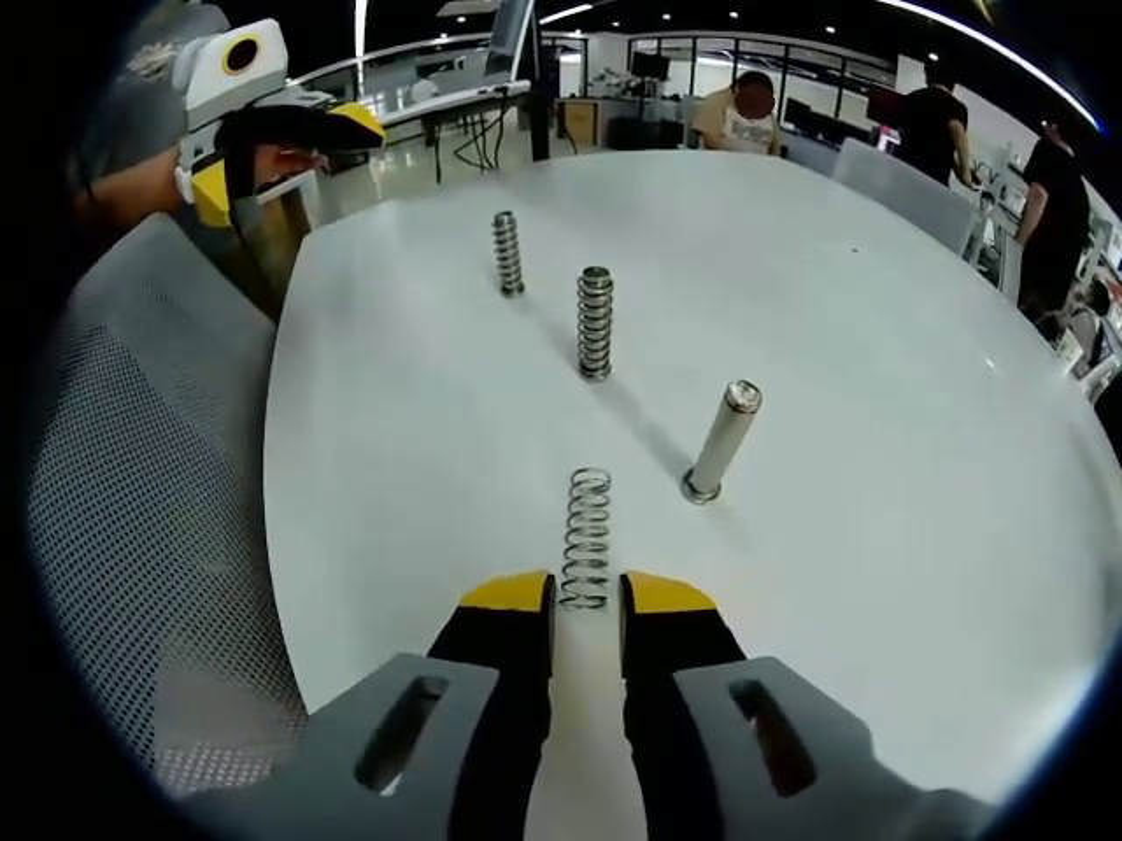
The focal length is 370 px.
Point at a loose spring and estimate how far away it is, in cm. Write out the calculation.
Pixel: (588, 531)
Opposite edges: (566, 538), (608, 539)
Size in pixels = √((608 − 566)² + (539 − 538)²) = 42 px
Real size ≈ 1.6 cm
Distance = focal length × real size ÷ size in pixels = 370 × 1.6 ÷ 42 = 14.1 cm
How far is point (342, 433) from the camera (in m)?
0.17
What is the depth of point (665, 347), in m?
0.20
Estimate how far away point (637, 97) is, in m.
3.34
